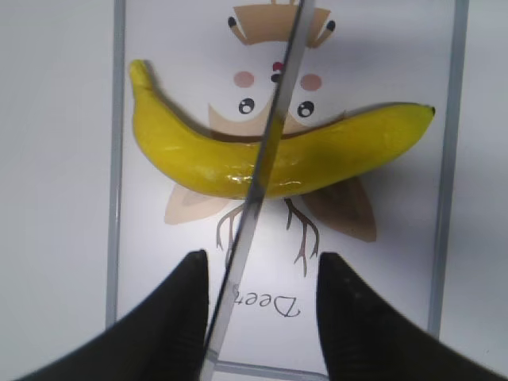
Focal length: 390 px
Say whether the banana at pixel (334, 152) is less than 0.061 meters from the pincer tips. No.
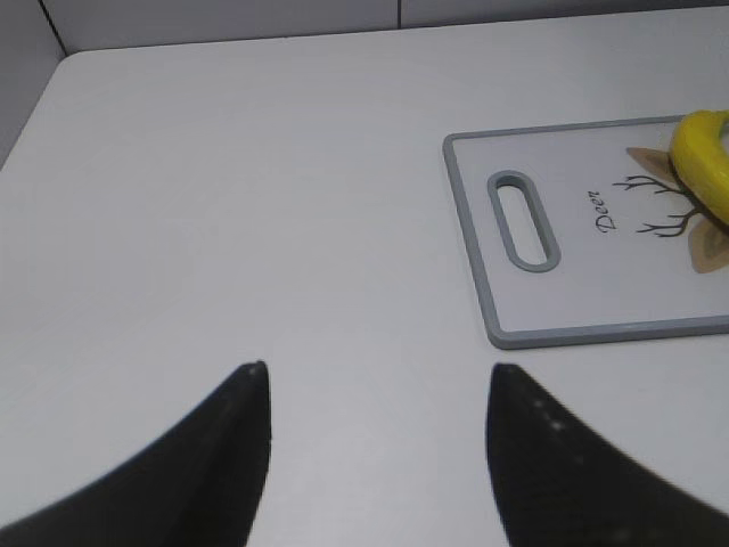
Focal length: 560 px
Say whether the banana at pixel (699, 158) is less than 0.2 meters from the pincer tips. No.
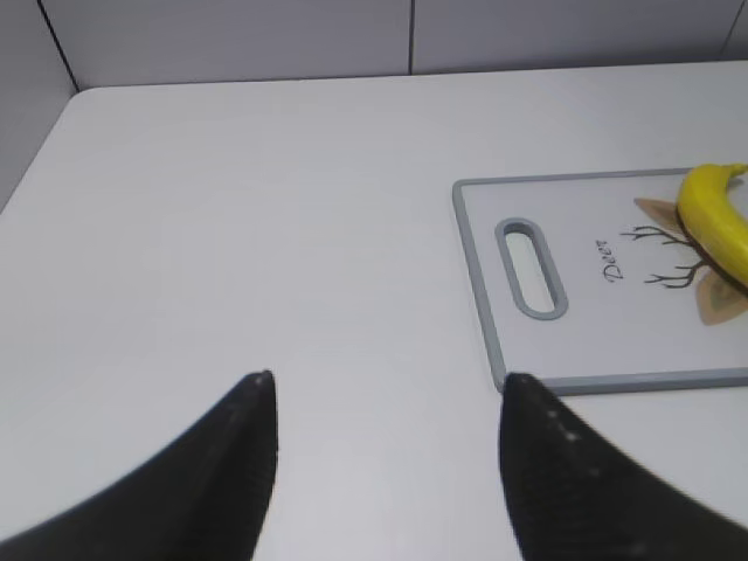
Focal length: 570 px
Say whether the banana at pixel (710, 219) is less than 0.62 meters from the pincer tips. Yes.
